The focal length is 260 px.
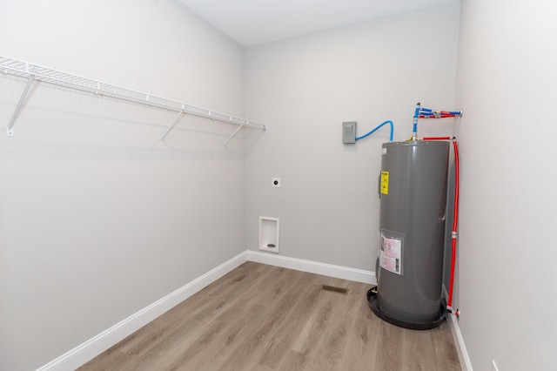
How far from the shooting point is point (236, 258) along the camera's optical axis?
322cm

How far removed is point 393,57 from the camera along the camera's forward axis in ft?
8.39

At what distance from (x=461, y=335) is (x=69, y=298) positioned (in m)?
2.56

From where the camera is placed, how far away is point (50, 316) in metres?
1.54

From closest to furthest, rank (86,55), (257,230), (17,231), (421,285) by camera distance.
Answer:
(17,231), (86,55), (421,285), (257,230)

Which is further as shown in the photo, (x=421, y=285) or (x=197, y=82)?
(x=197, y=82)

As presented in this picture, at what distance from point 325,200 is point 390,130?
99 cm

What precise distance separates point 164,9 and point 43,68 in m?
1.27

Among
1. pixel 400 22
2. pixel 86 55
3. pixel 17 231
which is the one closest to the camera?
pixel 17 231

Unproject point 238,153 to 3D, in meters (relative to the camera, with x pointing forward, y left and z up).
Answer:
(3.23, 0.49, 0.39)

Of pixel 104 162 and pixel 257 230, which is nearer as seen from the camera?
pixel 104 162

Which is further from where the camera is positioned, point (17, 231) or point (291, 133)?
point (291, 133)

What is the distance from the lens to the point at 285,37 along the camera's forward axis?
2.98 m

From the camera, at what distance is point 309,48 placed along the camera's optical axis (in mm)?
2906

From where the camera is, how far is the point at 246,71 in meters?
3.27

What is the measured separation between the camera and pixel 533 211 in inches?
36.2

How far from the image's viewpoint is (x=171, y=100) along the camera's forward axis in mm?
2113

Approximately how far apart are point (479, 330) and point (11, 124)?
8.84 ft

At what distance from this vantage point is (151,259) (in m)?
2.16

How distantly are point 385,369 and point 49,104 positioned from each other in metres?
2.57

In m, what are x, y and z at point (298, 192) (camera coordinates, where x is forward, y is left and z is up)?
(3.10, -0.23, -0.08)

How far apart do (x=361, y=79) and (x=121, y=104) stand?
2.21 metres

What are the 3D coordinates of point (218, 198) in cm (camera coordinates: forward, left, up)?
(290, 66, -15)
